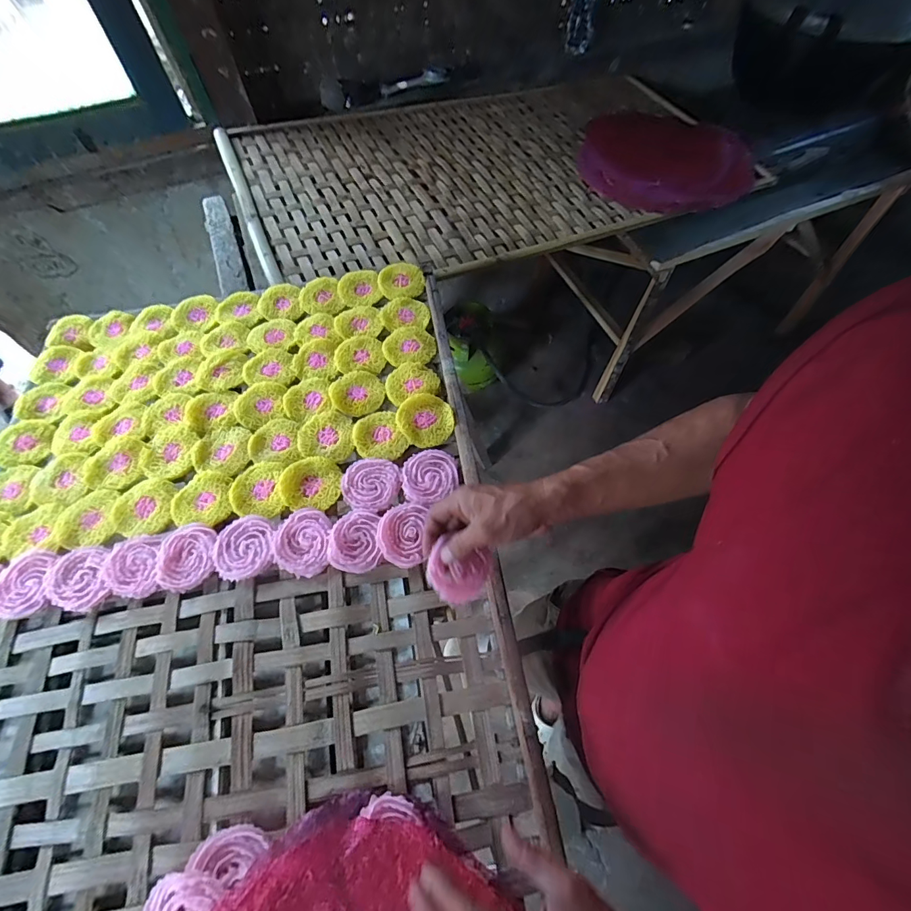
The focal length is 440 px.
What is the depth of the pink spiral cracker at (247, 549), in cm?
51.6
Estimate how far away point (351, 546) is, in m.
0.51
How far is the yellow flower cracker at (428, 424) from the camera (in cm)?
61.0
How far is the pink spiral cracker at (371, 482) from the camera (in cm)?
56.1
